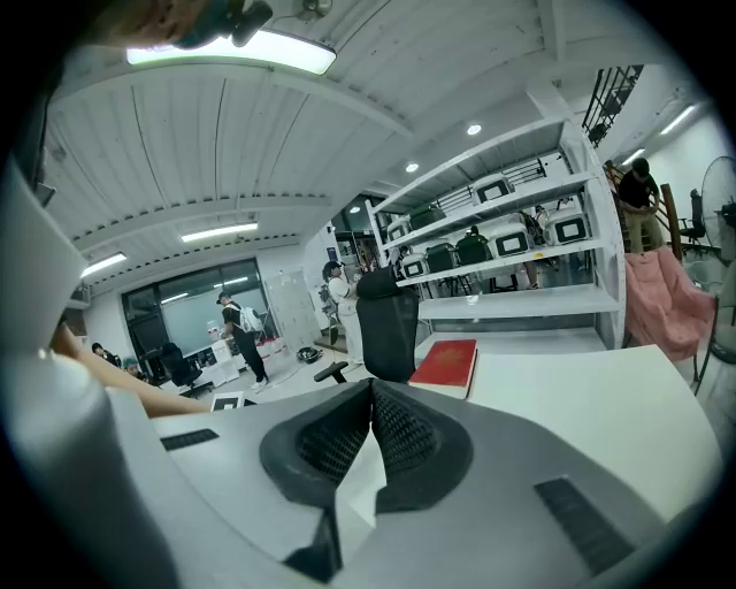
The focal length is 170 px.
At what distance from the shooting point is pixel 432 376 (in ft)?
1.563

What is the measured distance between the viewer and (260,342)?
146.77 inches

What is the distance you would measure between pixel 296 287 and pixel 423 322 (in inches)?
119.26

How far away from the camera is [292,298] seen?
151.81 inches

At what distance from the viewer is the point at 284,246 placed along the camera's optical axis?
13.934 feet

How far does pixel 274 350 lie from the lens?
11.869ft

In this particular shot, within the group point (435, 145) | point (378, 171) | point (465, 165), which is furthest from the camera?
point (435, 145)

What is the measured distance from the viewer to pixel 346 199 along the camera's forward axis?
2.824 meters

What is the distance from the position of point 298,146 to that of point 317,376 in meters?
2.376

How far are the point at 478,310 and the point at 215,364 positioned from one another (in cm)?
472.3

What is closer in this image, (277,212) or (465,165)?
(465,165)

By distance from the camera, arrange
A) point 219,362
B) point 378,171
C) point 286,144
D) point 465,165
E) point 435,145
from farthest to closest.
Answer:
point 435,145
point 219,362
point 378,171
point 286,144
point 465,165

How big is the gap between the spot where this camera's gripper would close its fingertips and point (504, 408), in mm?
443

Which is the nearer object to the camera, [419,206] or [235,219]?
[419,206]

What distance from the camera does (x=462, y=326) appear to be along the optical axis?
2073 millimetres

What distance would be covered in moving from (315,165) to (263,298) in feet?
11.087

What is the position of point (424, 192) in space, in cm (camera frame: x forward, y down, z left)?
(158.5, -105.1, -54.1)

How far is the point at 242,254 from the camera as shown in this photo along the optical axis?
356.9cm

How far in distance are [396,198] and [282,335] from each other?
12.447 ft

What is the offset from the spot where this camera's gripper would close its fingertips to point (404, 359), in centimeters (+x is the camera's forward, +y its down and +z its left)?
(80.0, 29.6, -18.3)

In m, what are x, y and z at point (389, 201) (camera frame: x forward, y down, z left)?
(1.632, -0.950, -0.176)

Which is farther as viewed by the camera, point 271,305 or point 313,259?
point 313,259

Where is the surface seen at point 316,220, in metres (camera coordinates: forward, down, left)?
(3.624, -1.689, 1.236)

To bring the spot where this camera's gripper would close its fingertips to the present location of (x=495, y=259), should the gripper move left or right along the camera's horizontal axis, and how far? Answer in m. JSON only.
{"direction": "right", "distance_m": 0.992}

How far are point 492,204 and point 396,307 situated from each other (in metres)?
1.016

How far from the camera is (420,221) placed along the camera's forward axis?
5.205 ft

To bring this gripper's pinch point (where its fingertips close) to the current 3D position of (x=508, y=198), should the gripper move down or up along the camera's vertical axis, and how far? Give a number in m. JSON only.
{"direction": "up", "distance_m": 0.712}
